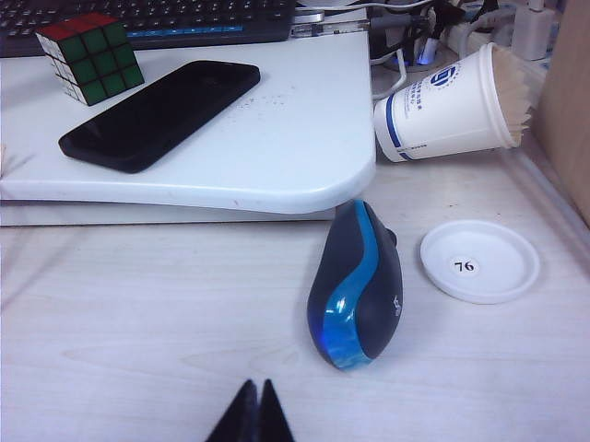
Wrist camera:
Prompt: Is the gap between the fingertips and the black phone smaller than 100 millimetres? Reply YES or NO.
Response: NO

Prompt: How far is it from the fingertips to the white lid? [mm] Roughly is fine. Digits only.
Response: 212

